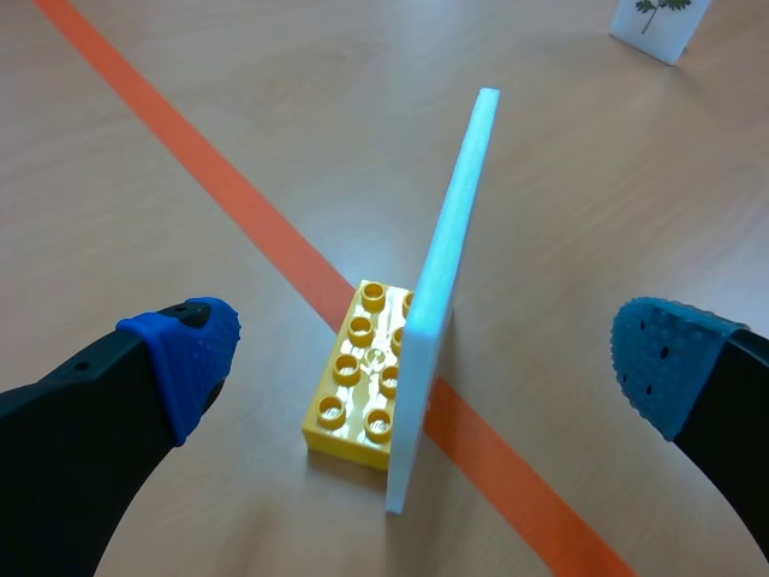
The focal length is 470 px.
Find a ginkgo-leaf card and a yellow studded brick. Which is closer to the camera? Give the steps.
Ginkgo-leaf card: pixel (447, 278), depth ≈ 8.4 cm
Yellow studded brick: pixel (353, 387), depth ≈ 15.9 cm
Compare the depths: 8.4 < 15.9
Answer: ginkgo-leaf card
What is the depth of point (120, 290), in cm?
19.4
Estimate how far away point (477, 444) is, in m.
0.170
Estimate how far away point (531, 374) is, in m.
0.187
